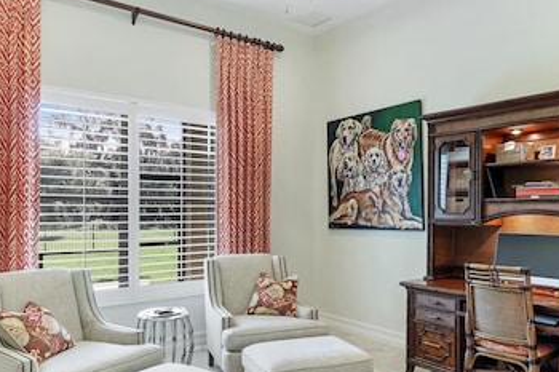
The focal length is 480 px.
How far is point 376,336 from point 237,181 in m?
2.14

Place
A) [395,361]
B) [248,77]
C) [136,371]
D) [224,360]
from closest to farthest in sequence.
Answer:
[136,371] < [224,360] < [395,361] < [248,77]

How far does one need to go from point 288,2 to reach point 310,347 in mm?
3417

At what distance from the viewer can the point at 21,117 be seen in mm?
3637

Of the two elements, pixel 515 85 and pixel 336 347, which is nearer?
pixel 336 347

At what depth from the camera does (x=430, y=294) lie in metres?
3.69

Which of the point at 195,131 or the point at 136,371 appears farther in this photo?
the point at 195,131

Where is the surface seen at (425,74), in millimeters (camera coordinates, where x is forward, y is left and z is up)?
(4602, -1369, 1039)

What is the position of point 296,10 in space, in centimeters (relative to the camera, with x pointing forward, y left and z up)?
(509, -17, 181)

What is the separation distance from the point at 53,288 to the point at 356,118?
11.2 ft

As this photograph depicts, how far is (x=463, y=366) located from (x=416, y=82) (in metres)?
2.62

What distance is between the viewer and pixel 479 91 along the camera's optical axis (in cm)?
417

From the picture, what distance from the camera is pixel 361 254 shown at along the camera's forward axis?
5111 millimetres

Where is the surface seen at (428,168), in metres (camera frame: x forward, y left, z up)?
(4.11, -1.26, 0.14)

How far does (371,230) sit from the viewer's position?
5.01 meters

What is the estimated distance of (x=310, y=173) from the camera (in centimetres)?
566

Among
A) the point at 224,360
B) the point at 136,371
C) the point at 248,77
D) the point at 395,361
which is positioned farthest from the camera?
the point at 248,77

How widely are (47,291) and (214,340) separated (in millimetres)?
1316

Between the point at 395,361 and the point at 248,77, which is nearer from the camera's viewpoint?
the point at 395,361

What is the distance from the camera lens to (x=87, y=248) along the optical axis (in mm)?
4012

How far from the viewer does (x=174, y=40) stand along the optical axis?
183 inches

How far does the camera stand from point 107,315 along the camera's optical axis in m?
4.11

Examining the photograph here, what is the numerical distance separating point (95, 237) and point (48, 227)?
0.38 meters
